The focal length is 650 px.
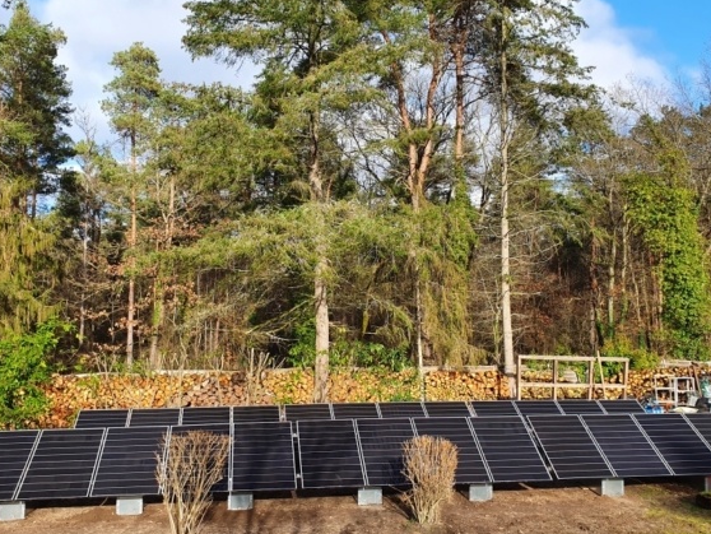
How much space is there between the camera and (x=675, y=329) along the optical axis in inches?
704

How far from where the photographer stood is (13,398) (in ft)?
35.1

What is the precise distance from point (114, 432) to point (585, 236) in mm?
20340

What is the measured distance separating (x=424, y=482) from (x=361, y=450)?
4.24 ft

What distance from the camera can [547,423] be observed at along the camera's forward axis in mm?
9375

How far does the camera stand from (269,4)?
12824mm

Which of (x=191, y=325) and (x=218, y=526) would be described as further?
(x=191, y=325)

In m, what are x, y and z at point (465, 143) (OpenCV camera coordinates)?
(3.46, -3.89, 20.28)

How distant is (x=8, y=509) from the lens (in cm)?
764

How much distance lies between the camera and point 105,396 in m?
14.4

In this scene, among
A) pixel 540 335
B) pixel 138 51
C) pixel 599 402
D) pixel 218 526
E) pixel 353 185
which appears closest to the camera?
pixel 218 526

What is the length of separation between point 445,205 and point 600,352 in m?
6.11

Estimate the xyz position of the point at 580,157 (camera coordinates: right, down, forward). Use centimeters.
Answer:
(734, -358, 2109)

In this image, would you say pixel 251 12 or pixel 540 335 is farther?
pixel 540 335

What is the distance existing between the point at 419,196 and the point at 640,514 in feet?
35.7

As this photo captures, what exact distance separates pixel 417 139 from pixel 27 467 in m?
12.2

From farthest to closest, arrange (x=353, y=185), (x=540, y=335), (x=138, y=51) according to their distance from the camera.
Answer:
(x=540, y=335), (x=138, y=51), (x=353, y=185)

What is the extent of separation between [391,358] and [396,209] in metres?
3.98

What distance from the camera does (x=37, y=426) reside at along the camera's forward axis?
11355 millimetres

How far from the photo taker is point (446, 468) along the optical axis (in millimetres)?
7400

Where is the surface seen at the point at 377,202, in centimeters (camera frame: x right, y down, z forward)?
(61, -178, 1770)

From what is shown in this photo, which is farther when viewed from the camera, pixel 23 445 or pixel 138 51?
pixel 138 51

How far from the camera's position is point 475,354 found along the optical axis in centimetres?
1704
